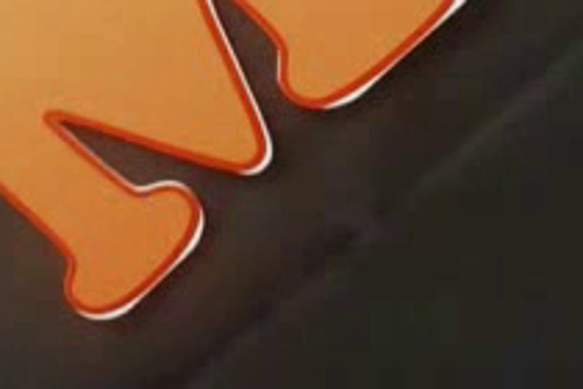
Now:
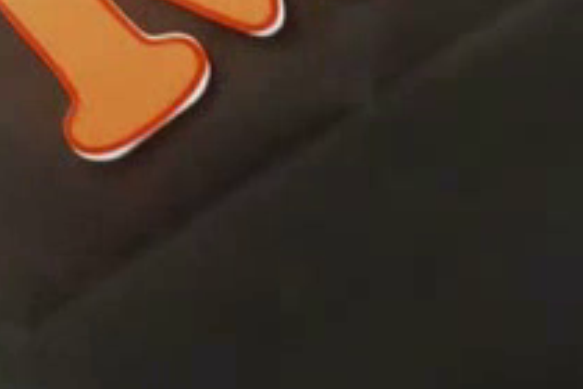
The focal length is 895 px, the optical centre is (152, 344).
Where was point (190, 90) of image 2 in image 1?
[186, 239]
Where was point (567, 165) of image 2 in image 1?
[580, 259]
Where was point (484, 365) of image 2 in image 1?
out of view
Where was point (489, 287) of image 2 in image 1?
out of view
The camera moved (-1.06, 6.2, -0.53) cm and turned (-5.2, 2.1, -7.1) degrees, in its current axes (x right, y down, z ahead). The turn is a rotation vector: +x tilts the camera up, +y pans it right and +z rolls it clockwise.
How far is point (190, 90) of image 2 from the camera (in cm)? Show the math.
In image 1: (186, 239)
Lens distortion: too large to triangulate
Depth by eye ~ 59.7 cm
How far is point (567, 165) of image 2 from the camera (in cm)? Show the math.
In image 1: (580, 259)
Lens distortion: too large to triangulate
Depth by eye ~ 58.2 cm
